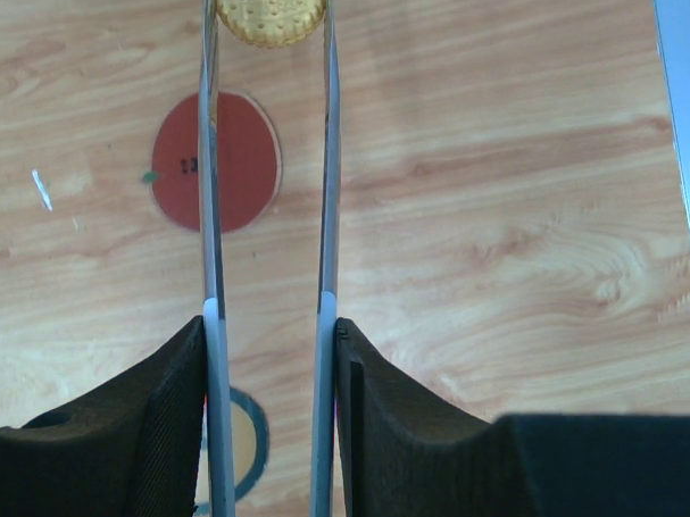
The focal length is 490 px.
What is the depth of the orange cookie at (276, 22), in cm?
21.1
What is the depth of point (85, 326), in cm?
30.5
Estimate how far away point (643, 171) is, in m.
0.283
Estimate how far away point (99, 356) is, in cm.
30.6
